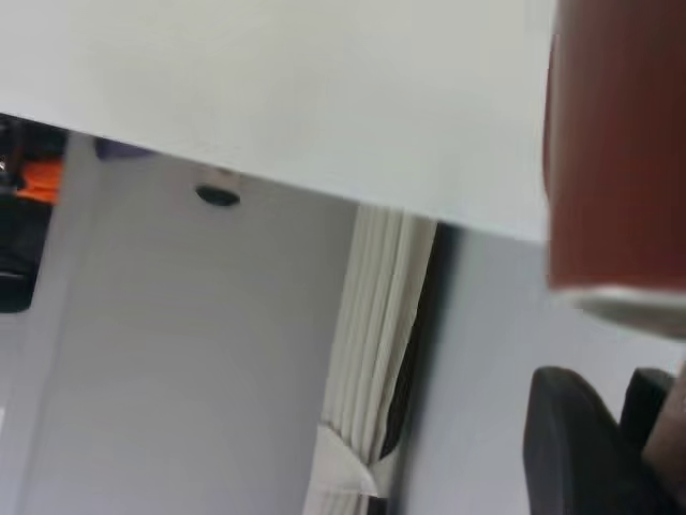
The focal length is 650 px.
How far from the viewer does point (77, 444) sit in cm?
106.6

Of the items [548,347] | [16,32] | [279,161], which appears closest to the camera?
[16,32]

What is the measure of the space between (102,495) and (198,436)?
173 mm

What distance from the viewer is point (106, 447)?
3.521 ft

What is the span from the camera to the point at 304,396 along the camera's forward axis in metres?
1.130

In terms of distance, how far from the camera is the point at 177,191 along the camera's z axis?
1.103 m

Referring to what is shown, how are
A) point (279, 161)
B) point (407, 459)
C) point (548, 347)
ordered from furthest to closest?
point (407, 459)
point (548, 347)
point (279, 161)

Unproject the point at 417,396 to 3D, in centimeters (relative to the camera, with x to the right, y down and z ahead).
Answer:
(10.1, 19.7, 98.7)

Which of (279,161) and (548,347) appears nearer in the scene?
(279,161)

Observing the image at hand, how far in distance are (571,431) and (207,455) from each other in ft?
3.532

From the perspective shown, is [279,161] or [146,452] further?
[146,452]

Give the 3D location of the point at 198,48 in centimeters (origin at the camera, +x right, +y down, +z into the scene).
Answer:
(-6.9, -10.0, 30.4)

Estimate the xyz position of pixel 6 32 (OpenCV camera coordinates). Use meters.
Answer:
(-0.168, -0.114, 0.324)

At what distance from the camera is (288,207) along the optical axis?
113.5 cm

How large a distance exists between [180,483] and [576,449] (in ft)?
3.594

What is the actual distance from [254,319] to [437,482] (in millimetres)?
426

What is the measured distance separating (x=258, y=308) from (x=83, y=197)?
1.109ft

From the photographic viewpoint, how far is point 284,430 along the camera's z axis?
1122 millimetres

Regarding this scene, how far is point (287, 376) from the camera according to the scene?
112.6cm

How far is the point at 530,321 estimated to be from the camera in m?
0.712

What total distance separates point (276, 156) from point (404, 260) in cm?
57.0

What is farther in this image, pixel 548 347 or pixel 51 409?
pixel 51 409

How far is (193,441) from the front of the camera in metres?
1.097
